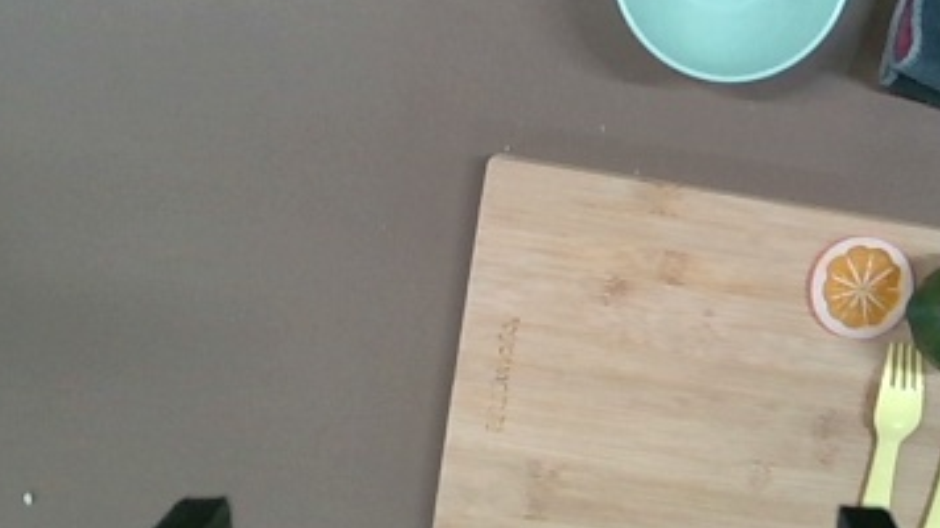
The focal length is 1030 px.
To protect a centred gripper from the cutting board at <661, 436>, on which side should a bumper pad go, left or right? right
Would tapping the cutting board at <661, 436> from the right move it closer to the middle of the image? yes
